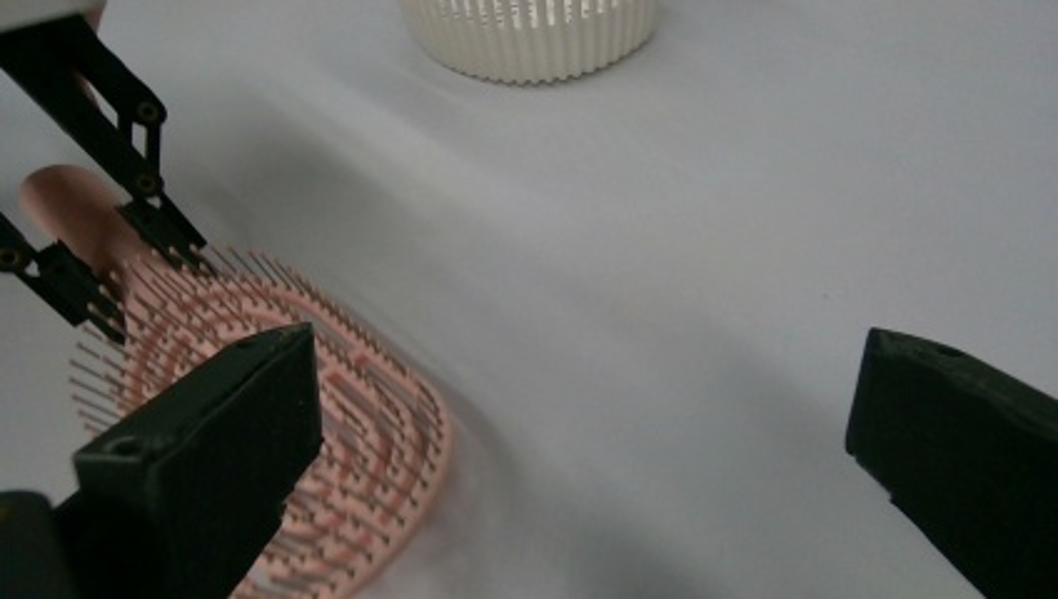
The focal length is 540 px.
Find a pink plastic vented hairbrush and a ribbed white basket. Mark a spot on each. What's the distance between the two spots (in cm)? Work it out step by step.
Pink plastic vented hairbrush: pixel (200, 305), depth ≈ 17.7 cm
Ribbed white basket: pixel (505, 41), depth ≈ 25.0 cm
Offset across the image ≈ 15.6 cm
Depth offset = 25.0 - 17.7 = 7.3 cm
Total distance = sqrt(offset across the image^2 + depth offset^2) = sqrt(15.6^2 + 7.3^2) = 17.2 cm
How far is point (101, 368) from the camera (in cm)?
20.4
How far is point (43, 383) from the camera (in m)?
0.203
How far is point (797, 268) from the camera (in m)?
0.189
